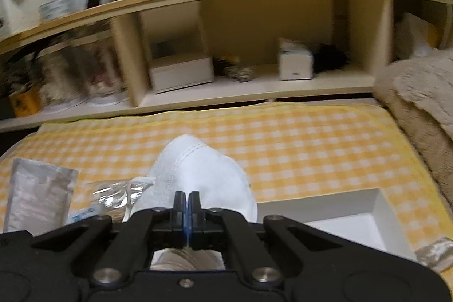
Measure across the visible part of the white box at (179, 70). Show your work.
True size ≈ 17.7 cm
Edges: (150, 77), (212, 64)
Apparent size = √((212 - 150)² + (77 - 64)²) = 63 px
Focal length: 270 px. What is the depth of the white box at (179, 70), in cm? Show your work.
Depth = focal length × true size / apparent size = 270 × 17.7 / 63 = 75.9 cm
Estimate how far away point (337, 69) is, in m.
0.72
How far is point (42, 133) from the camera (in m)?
0.73
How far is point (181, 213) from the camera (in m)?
0.11
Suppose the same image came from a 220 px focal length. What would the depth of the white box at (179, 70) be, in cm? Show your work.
Depth = focal length × true size / apparent size = 220 × 17.7 / 63 = 61.8 cm
